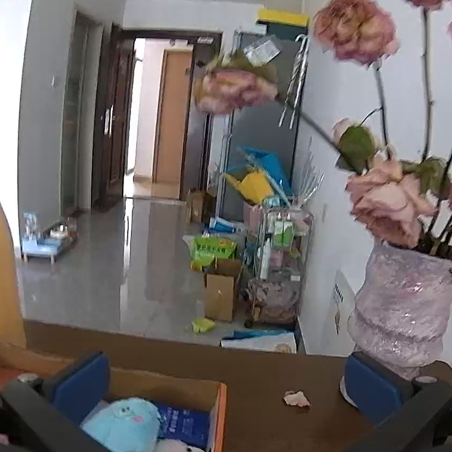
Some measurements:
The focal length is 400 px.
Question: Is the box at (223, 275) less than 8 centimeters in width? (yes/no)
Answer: no

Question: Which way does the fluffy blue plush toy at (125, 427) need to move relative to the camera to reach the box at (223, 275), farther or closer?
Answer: farther

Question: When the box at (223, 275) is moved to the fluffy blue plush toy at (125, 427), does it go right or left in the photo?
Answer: left

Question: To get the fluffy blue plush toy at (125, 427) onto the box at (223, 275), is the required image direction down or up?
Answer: up

